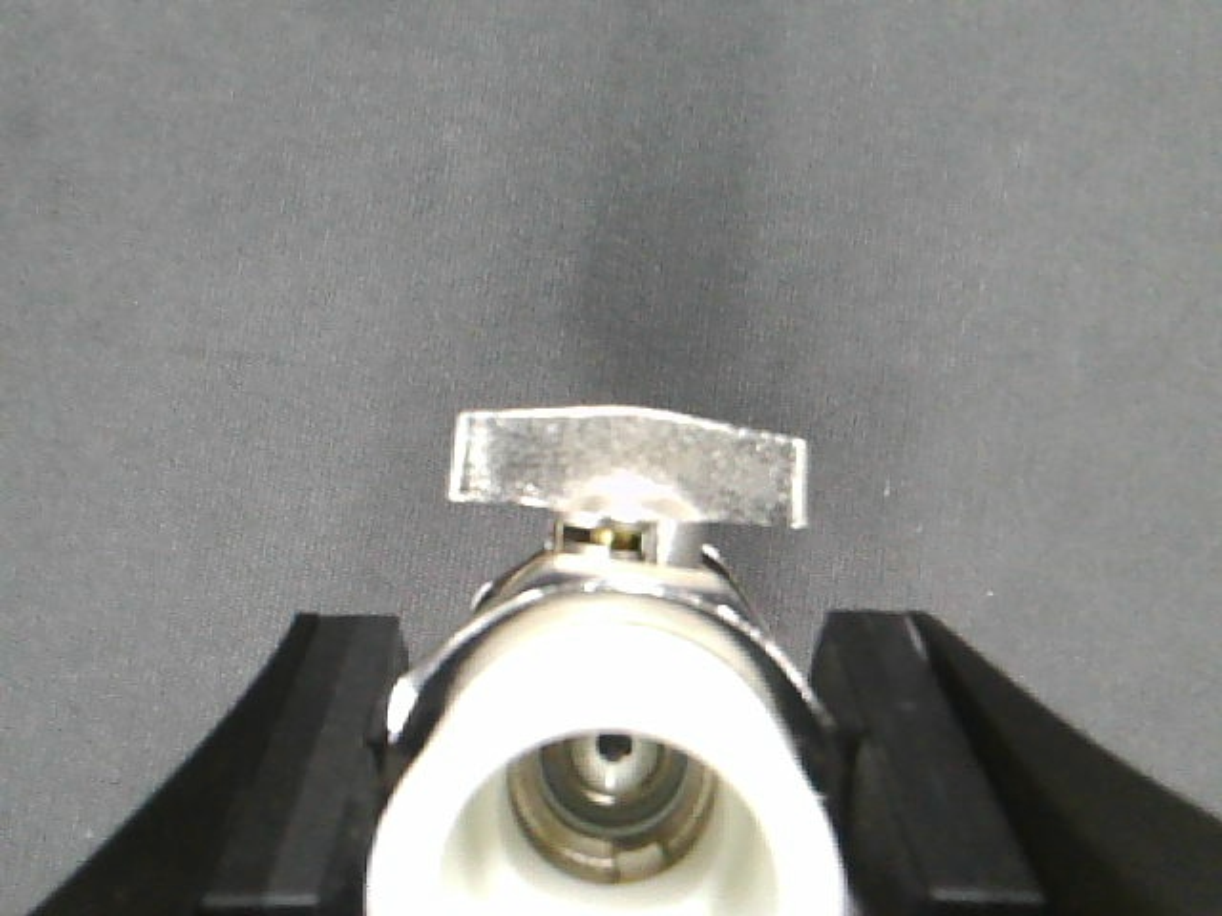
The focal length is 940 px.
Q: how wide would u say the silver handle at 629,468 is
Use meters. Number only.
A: 0.014
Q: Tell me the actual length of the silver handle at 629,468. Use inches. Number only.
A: 1.8
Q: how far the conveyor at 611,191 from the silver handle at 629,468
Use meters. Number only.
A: 0.242
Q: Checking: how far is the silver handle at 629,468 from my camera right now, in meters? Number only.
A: 0.116
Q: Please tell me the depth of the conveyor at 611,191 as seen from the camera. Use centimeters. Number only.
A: 34.0
